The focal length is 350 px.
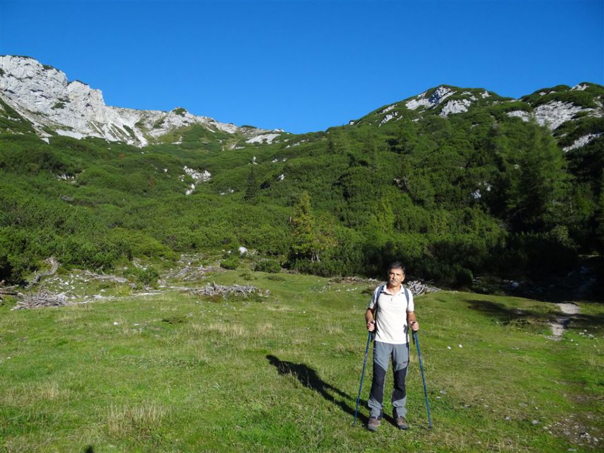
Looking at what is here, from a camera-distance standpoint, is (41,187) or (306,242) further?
(41,187)

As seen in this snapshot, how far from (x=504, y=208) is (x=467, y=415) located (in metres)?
52.5

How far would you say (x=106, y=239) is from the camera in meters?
40.2

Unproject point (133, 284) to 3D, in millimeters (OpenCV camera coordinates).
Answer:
(-13782, 4748, 28406)

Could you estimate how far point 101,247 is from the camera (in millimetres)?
36000

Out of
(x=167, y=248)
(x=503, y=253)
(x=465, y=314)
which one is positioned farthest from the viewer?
(x=167, y=248)

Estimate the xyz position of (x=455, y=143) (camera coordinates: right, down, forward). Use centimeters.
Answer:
(3291, -1770, 7450)

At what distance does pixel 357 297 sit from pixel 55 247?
2705cm

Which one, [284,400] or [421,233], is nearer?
[284,400]

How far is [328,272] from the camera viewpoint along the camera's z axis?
131ft

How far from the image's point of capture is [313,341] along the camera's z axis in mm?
13414

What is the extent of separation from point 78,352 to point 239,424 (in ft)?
22.4

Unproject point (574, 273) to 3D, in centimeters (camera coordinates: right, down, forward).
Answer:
(2622, 451, 3347)

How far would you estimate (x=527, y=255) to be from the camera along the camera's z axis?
36.0m

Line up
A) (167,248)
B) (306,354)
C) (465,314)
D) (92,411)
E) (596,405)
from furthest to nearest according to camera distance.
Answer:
(167,248) > (465,314) > (306,354) > (596,405) > (92,411)

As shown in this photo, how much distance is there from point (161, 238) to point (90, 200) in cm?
2800

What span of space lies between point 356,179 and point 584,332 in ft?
182

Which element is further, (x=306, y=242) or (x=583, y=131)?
(x=583, y=131)

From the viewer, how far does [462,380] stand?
9461mm

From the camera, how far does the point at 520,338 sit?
50.5 ft

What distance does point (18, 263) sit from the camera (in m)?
23.1

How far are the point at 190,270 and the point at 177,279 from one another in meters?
3.80

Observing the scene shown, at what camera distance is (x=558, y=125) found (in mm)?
76875
